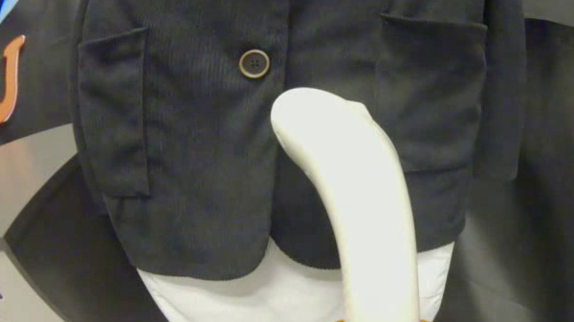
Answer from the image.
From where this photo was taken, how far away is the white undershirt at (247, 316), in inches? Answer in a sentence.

From where the picture was taken, the white undershirt at (247, 316) is about 10.8 inches away.

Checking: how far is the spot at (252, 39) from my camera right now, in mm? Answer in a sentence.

The camera is separated from the spot at (252, 39) by 197 millimetres.

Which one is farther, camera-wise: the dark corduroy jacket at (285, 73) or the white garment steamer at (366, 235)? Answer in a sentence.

Of the pair the dark corduroy jacket at (285, 73) and the white garment steamer at (366, 235), the one farther out is the dark corduroy jacket.

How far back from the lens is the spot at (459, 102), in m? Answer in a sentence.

The distance from the camera to the spot at (459, 102) is 0.210 metres.

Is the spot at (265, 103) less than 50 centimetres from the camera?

Yes

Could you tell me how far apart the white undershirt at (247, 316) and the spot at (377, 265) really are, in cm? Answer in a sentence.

The 3D distance between the white undershirt at (247, 316) and the spot at (377, 265) comes to 23.0 centimetres.

